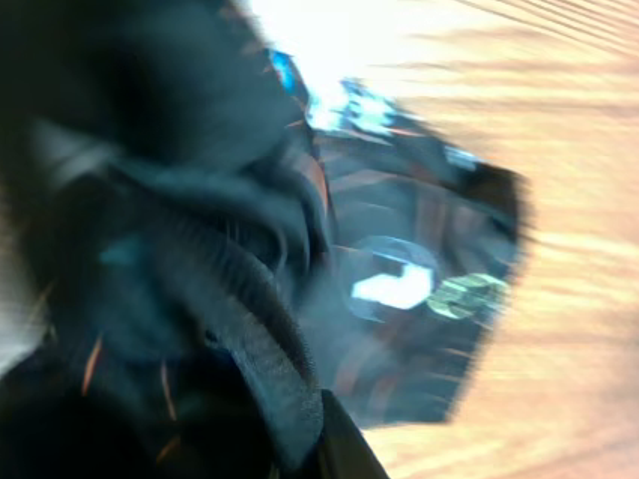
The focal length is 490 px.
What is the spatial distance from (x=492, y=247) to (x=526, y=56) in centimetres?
11.6

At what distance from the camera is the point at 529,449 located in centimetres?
38.5

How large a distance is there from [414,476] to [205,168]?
0.264m

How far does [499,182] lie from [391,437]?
0.590 feet

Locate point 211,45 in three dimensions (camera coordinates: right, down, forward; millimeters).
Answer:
(-47, -84, 210)

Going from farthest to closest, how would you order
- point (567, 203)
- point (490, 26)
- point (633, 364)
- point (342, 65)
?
point (633, 364), point (567, 203), point (490, 26), point (342, 65)

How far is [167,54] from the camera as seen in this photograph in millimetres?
204

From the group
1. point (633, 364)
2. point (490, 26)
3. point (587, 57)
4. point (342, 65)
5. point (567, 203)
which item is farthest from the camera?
point (633, 364)

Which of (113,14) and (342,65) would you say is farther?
(342,65)

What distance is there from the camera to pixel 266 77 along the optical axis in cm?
22.5

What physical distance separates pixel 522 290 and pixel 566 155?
0.094 meters

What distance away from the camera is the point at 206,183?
0.710ft

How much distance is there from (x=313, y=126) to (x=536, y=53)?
5.98 inches

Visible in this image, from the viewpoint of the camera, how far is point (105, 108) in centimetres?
20.2

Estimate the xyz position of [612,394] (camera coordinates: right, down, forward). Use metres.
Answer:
(0.241, 0.127, 0.408)

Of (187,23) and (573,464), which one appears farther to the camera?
(573,464)

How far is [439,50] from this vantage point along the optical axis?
27.0 centimetres

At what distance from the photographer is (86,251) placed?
0.646ft

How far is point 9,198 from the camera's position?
0.208 metres

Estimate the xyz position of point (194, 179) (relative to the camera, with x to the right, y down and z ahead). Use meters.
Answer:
(-0.055, -0.027, 0.214)

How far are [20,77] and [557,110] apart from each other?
29.7 cm

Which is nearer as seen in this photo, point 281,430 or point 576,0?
point 281,430

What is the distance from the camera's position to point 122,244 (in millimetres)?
197
